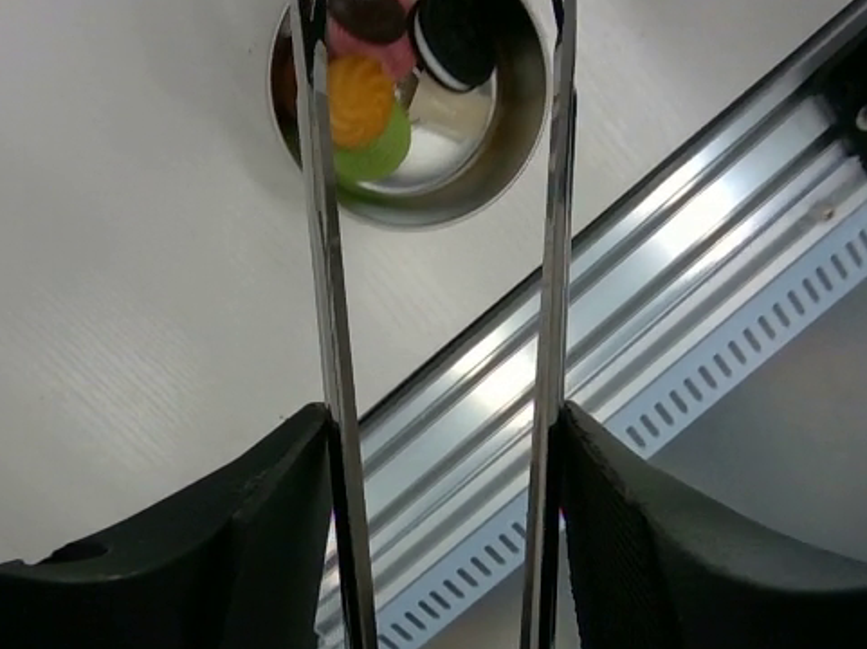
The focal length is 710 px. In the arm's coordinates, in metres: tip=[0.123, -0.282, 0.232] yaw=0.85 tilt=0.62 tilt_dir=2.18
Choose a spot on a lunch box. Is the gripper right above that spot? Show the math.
Lunch box: pixel (514, 119)
Where the gripper would land: (372, 249)
Offset right in the image ~ 0.065 m
Offset up in the image ~ 0.062 m
Image right, in the arm's axes = (cos(yaw), sin(yaw)) = (cos(0.85), sin(0.85)) = (0.660, 0.751)
Image up, in the arm's axes = (-sin(yaw), cos(yaw)) = (-0.751, 0.660)
Move = offset right * image right + offset up * image up = 0.065 * (0.660, 0.751) + 0.062 * (-0.751, 0.660) = (-0.004, 0.090) m
New position = tip + move = (0.123, -0.282) + (-0.004, 0.090) = (0.119, -0.192) m
Distance to move = sqrt((-0.004)**2 + 0.090**2) = 0.090 m
Lined up (within 0.02 m)? 0.090 >= 0.02, so no
